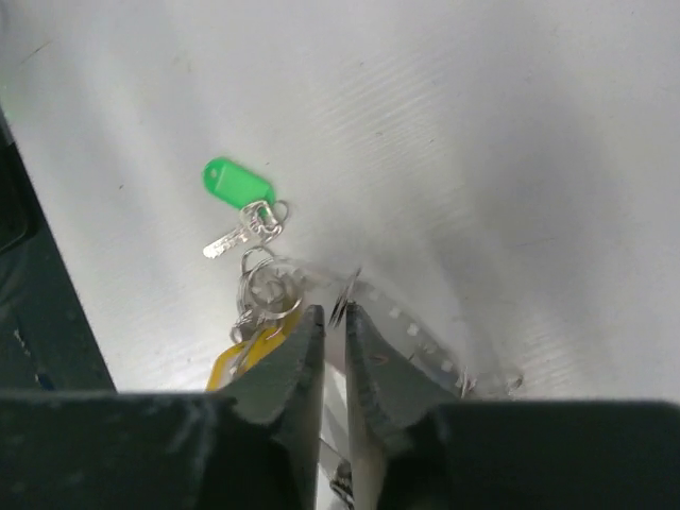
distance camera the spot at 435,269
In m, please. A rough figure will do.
0.24 m

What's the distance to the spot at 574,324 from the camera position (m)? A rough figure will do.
0.22 m

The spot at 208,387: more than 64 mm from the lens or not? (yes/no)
yes

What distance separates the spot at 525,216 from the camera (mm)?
220 mm

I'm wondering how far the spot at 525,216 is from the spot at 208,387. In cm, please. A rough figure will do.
18 cm

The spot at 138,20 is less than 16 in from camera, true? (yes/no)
yes

